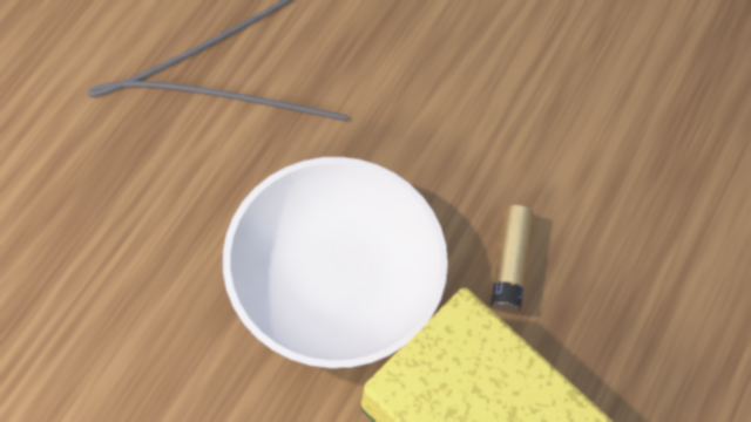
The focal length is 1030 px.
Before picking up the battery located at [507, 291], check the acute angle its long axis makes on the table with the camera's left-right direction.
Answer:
79°
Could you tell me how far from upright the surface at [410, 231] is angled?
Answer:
44°
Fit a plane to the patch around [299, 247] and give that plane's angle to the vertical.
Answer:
90°
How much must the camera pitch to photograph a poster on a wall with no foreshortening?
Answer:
67°
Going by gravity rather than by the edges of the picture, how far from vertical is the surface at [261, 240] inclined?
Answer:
48°
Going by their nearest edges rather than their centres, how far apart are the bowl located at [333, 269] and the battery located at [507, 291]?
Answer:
0.028 meters
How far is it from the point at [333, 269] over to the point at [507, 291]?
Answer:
0.082 meters
